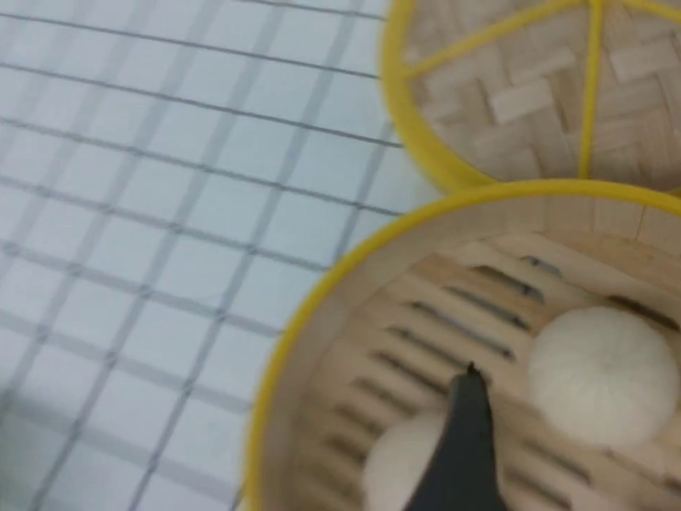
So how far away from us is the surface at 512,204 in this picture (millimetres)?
Roughly 260 mm.
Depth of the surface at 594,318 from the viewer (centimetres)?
Roughly 25.1 cm.
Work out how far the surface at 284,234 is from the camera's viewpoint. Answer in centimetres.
Roughly 39.2 cm.
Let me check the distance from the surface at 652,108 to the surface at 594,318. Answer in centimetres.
Roughly 11.2 cm.
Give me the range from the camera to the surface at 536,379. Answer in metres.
Roughly 0.253 m.
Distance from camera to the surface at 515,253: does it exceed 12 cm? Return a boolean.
True
